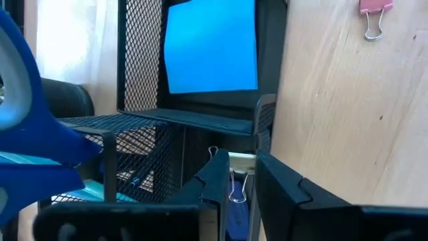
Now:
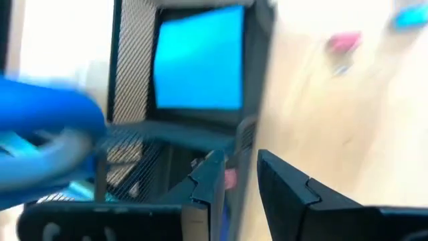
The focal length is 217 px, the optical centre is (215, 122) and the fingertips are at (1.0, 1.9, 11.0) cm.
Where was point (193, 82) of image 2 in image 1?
[204, 64]
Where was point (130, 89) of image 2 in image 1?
[140, 75]
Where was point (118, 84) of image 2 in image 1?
[128, 69]
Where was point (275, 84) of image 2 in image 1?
[295, 60]
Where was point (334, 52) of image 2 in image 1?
[364, 15]
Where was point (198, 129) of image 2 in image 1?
[211, 114]
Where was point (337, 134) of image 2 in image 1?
[367, 111]
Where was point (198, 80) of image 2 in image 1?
[209, 62]
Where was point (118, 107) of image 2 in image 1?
[129, 95]
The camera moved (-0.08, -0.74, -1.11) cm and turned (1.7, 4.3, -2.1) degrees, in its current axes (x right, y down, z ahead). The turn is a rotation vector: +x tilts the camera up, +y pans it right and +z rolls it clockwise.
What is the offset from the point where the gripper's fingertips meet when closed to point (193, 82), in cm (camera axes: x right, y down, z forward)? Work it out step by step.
Match in image 1: (204, 64)
Lens distortion: small
Corrected for the turn = (204, 64) rotated by (-1.7, -4.3, 2.1) degrees = (190, 70)
Parallax in y = 70 - 82 = -12 px
Pixels from centre = 70 - 122 = -52 px
Depth = (focal length * move down - pixels from centre * move ahead) / parallax = (217 * (-0.74) - (-52) * (-1.11)) / (-12) = (-160.58 - 57.72) / (-12) = -218.3 / (-12) = 18.2 cm
Right of the camera = (x - centre x) * depth / focal length = (193 - 215) * 18.2 / 217 = -1.8 cm
Down from the camera = (y - centre y) * depth / focal length = (82 - 122) * 18.2 / 217 = -3.4 cm
From the fingertips = (right, down, depth) - fingertips = (-1.8, -3.4, 18.2) - (1.0, 1.9, 11.0) = (-2.8, -5.3, 7.2) cm
Between the fingers? no
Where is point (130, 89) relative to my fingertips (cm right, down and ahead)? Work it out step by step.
Match in image 1: (140, 75)
Lens distortion: small
Corrected for the turn = (140, 75) rotated by (-1.7, -4.3, 2.1) degrees = (124, 77)
Parallax in y = 77 - 89 = -12 px
Pixels from centre = 77 - 122 = -45 px
Depth = (focal length * move down - pixels from centre * move ahead) / parallax = (217 * (-0.74) - (-45) * (-1.11)) / (-12) = (-160.58 - 49.95) / (-12) = -210.53 / (-12) = 17.5 cm
Right of the camera = (x - centre x) * depth / focal length = (130 - 215) * 17.5 / 217 = -6.9 cm
Down from the camera = (y - centre y) * depth / focal length = (89 - 122) * 17.5 / 217 = -2.7 cm
From the fingertips = (right, down, depth) - fingertips = (-6.9, -2.7, 17.5) - (1.0, 1.9, 11.0) = (-7.9, -4.6, 6.5) cm
Between the fingers? no
